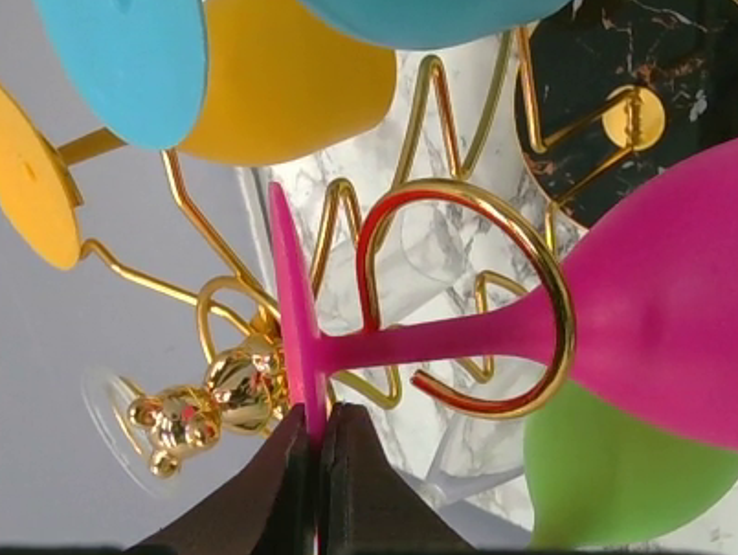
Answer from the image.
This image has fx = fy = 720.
[request] Please tell me whether the spot at column 166, row 348 or the spot at column 469, row 79 is farther from the camera.
[reply] the spot at column 166, row 348
[request] I need to know which of the spot at column 718, row 28 and the spot at column 123, row 498 is farther from the camera.
[reply] the spot at column 123, row 498
[request] What is the direct line distance between the spot at column 469, row 79 and the spot at column 718, row 28? Answer in cm.
[reply] 16.7 centimeters
[request] Which is closer to the camera if you compare the spot at column 90, row 443 and the spot at column 648, row 146?
[reply] the spot at column 648, row 146
[request] Next, the distance between the spot at column 166, row 348 and the spot at column 123, row 498. Answer in cm.
[reply] 15.5 centimeters
[request] What's the distance from my viewpoint to the spot at column 733, row 67? Answer in cm.
[reply] 35.8 centimeters
[request] The spot at column 733, row 67 from the spot at column 90, row 443, distance? Answer in cm.
[reply] 58.4 centimeters
